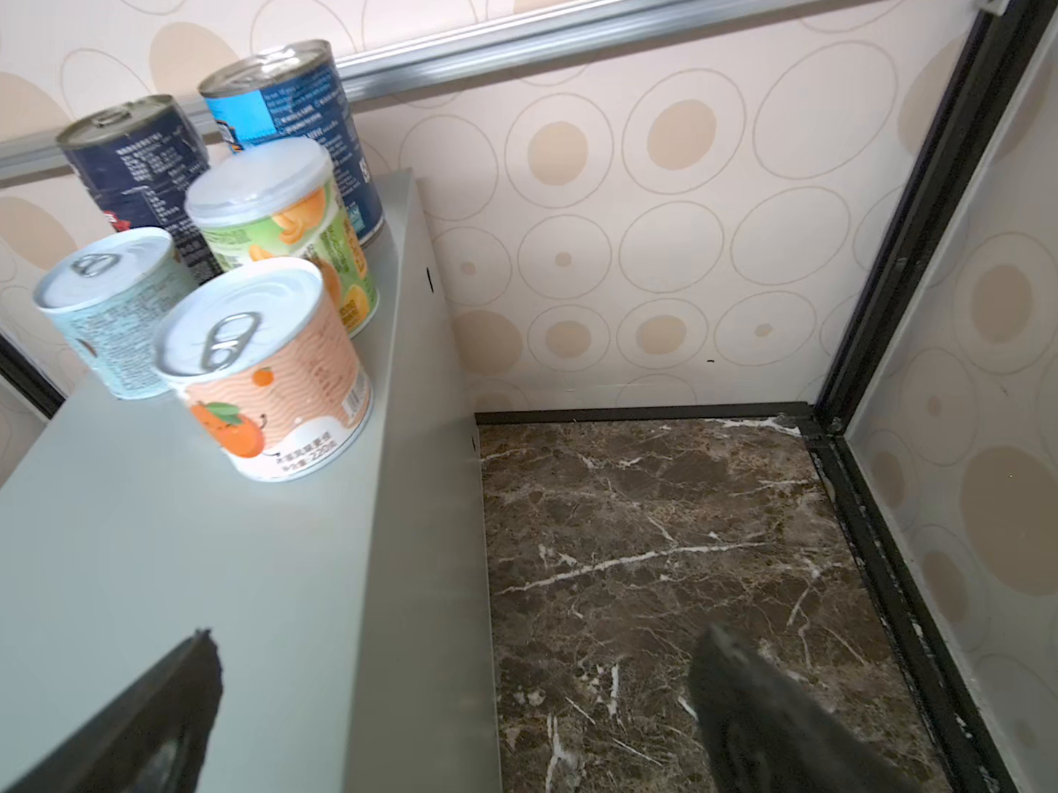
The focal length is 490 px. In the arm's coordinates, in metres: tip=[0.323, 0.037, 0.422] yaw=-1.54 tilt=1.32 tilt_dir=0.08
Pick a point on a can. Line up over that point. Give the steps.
Can: pixel (136, 151)
Where the gripper would land: below the image
Offset right in the image ≈ -0.186 m
Offset up in the image ≈ 0.270 m
Image right, in the arm's axes = (cos(yaw), sin(yaw)) = (cos(-1.54), sin(-1.54)) = (0.031, -1.000)
Image up, in the arm's axes = (-sin(yaw), cos(yaw)) = (1.000, 0.031)
Move = offset right × image right + offset up × image up = -0.186 × (0.031, -1.000) + 0.270 × (1.000, 0.031) = (0.264, 0.194) m
Goal = tip + move = (0.323, 0.037) + (0.264, 0.194) = (0.587, 0.231) m
Length of the move = √(0.264² + 0.194²) = 0.328 m
Already lined up (within 0.02 m)? 0.328 ≥ 0.02, so no
